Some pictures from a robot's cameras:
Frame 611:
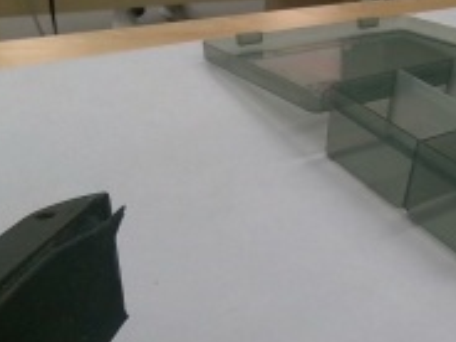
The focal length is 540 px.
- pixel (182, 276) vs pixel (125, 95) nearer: pixel (182, 276)
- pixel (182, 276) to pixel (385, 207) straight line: 10.5 cm
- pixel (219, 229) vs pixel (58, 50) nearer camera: pixel (219, 229)
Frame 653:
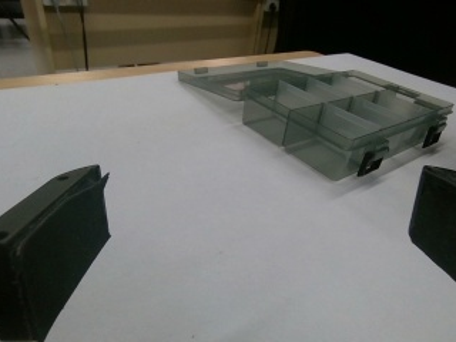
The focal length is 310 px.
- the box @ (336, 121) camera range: 29.3 cm
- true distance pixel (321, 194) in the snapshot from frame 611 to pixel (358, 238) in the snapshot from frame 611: 3.6 cm
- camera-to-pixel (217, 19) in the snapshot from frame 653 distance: 171.7 cm
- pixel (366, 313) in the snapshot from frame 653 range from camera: 16.5 cm
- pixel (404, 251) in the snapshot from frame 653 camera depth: 20.6 cm
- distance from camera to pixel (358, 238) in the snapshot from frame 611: 23.6 cm
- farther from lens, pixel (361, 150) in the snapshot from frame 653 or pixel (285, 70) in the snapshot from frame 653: pixel (285, 70) in the snapshot from frame 653
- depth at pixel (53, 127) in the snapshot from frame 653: 28.5 cm
